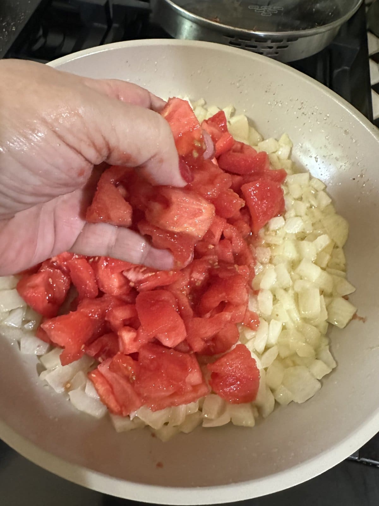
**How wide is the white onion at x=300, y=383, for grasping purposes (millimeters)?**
20 millimeters

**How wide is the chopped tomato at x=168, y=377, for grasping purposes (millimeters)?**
33 millimeters

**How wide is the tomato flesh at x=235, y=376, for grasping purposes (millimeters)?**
26 millimeters

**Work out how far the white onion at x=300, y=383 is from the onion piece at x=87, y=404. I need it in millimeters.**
115 millimeters

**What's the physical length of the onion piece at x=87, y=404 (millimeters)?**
23 millimeters

